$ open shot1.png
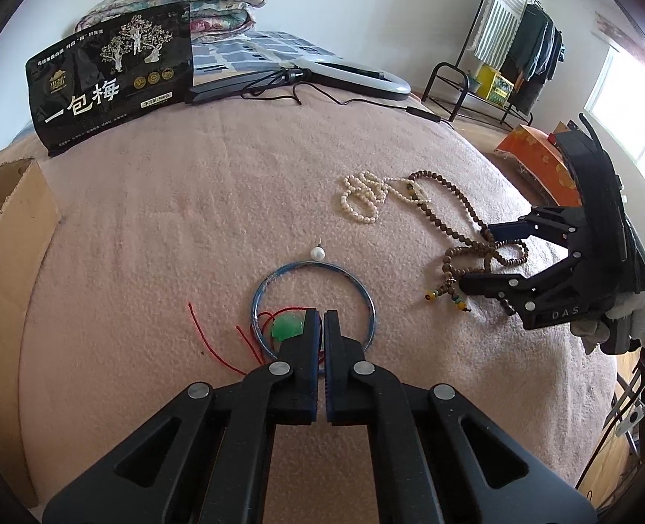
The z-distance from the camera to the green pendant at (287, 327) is 14 cm.
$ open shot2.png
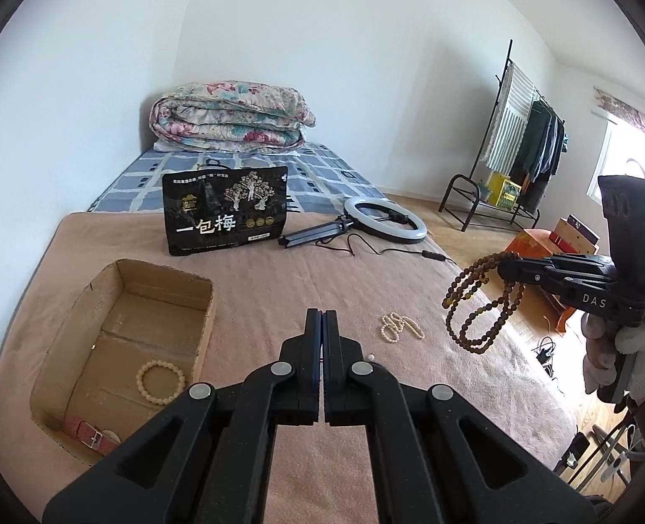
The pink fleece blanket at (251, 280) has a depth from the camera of 42 cm.
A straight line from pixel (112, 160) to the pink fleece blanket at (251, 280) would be 70 cm long.
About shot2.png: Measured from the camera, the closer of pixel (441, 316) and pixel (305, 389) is pixel (305, 389).
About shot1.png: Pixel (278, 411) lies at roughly 7 cm from the camera.
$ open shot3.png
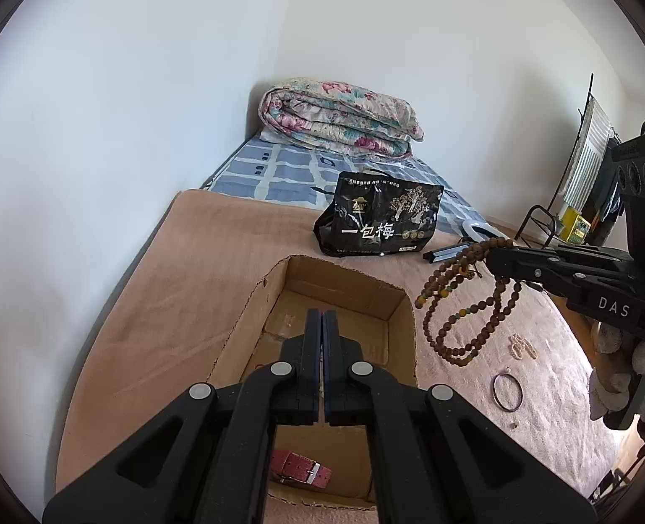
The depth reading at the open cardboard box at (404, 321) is 30 cm.
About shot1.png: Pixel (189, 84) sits 26 cm from the camera.
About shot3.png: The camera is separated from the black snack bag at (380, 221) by 45 cm.
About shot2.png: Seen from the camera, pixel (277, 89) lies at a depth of 94 cm.
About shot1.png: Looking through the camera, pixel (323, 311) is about 15 cm away.
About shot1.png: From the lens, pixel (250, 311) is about 14 cm away.
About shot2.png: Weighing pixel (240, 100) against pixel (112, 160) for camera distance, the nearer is pixel (112, 160).
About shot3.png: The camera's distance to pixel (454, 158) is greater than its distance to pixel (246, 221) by 110 cm.
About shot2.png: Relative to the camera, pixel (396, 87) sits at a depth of 147 cm.
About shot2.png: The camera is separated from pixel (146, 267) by 29 cm.
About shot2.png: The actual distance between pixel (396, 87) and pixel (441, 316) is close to 171 cm.
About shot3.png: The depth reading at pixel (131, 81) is 20 cm.
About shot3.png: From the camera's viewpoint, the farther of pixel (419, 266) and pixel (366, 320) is pixel (419, 266).
